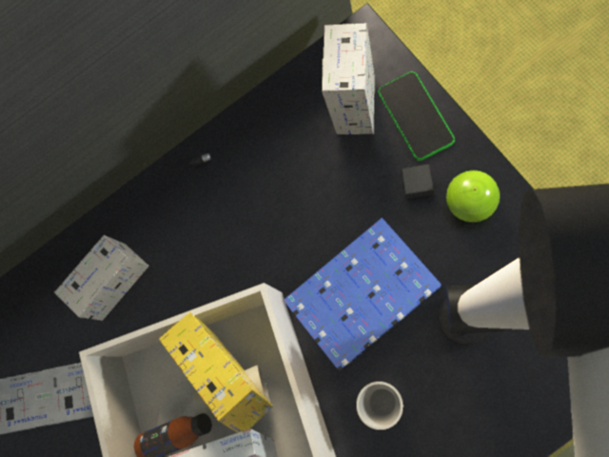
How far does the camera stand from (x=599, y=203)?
194mm

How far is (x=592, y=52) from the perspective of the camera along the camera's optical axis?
172.5cm

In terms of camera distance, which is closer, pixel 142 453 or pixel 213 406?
pixel 213 406

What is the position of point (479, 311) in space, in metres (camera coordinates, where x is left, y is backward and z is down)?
(-0.150, -0.516, 0.072)

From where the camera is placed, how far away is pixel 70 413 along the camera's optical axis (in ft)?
3.201

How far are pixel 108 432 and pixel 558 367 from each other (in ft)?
2.207

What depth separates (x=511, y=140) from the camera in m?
1.712

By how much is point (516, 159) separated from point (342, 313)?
983 millimetres

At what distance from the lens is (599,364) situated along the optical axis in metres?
0.200

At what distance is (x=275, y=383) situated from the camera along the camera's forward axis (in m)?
0.962

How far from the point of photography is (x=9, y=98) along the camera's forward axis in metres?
0.882

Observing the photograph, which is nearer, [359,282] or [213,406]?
[213,406]

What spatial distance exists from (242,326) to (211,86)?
471 mm

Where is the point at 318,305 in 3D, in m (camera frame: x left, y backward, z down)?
(-0.022, -0.956, 0.122)

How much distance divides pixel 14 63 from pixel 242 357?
54.9 centimetres

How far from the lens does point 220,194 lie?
105.3 cm

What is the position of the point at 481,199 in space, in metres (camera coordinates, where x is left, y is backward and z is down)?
(-0.264, -0.898, -0.043)

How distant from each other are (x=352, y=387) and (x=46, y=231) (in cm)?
70.6

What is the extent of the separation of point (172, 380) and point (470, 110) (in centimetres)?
119.2

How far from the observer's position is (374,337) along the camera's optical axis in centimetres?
92.9
